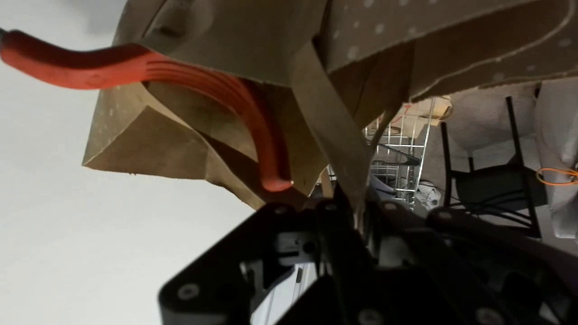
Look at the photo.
**how much deeper in the frame is the spot at (510, 203) than the spot at (379, 242)
[feet] Tell me briefly.**
About 4.9 feet further away.

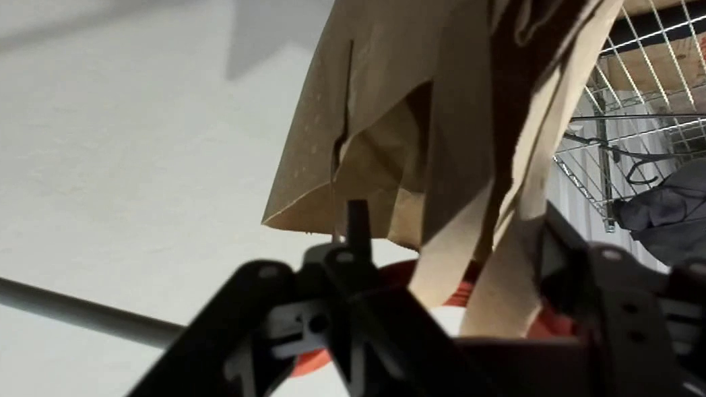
**how much deeper in the frame is the spot at (614, 205) than the paper handles at (504, 294)
[feet] Tell me briefly.**
About 3.0 feet further away.

